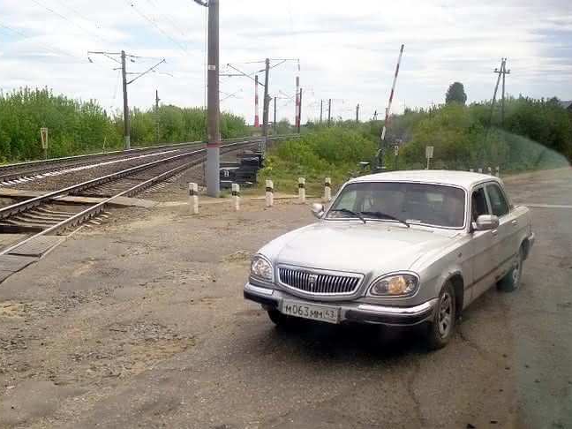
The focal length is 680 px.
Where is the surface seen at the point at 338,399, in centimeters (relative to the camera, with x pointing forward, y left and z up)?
(484, -37, -132)

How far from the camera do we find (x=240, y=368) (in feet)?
17.9

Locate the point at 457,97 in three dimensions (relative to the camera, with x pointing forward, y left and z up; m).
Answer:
(37.86, -9.53, 6.50)

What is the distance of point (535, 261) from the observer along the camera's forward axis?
10.1 m

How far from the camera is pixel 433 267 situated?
18.4 feet

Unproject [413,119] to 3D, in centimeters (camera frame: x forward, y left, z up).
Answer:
(3602, -674, 502)

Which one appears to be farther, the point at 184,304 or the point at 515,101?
the point at 515,101

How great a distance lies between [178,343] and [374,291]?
1920 millimetres

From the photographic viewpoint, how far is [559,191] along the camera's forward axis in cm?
2120

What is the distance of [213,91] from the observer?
19351mm

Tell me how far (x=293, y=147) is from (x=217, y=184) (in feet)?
61.7

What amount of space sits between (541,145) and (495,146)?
6233 mm

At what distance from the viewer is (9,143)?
37.9 meters

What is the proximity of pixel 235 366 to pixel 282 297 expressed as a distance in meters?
0.69

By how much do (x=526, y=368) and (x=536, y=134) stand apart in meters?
20.0

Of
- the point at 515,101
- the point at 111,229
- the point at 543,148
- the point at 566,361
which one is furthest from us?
the point at 515,101

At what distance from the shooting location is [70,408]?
15.4 feet

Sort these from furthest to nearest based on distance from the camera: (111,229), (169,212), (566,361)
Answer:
1. (169,212)
2. (111,229)
3. (566,361)

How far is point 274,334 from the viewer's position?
20.8 feet

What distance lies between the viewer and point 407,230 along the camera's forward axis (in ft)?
21.1

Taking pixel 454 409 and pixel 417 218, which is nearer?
pixel 454 409

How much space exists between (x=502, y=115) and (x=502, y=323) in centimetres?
2486

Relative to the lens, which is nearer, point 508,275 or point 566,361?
point 566,361
